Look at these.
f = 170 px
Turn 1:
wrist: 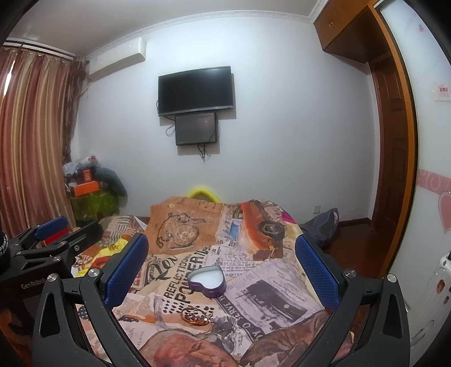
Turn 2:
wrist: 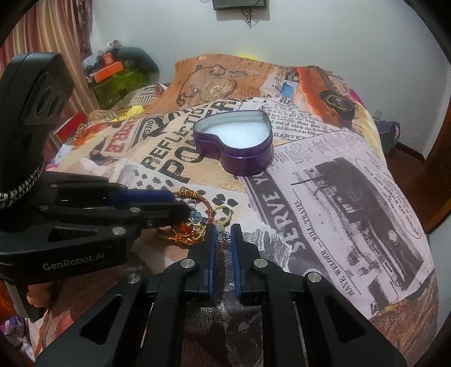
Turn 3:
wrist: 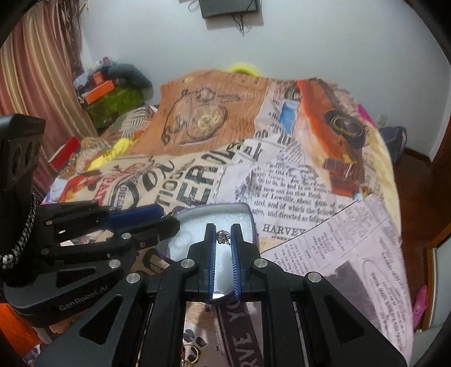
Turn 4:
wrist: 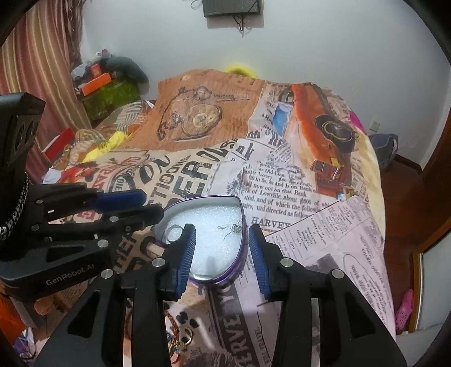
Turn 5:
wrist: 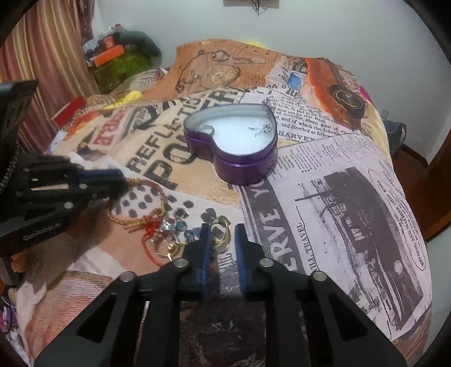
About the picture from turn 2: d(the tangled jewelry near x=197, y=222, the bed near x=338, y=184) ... 0.15 m
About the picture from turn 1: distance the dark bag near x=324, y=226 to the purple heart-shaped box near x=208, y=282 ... 1.37 m
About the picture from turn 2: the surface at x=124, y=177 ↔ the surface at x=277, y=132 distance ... 0.21 m
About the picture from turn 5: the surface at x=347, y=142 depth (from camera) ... 0.18 m
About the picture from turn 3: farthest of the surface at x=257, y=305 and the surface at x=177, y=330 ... the surface at x=257, y=305
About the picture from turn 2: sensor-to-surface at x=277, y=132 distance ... 0.24 m
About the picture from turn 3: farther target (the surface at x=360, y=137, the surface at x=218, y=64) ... the surface at x=218, y=64
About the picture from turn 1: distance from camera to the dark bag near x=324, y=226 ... 1.35 m
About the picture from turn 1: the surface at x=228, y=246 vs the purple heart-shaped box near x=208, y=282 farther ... the surface at x=228, y=246
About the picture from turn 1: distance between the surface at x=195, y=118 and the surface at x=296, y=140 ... 0.96 m
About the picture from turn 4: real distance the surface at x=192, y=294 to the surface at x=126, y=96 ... 1.71 m
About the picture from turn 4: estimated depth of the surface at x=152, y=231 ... 0.20 m
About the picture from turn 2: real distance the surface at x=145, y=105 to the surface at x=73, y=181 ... 0.94 m
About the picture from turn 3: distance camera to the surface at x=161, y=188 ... 0.23 m
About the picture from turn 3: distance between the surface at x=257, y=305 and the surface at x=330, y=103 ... 0.58 m
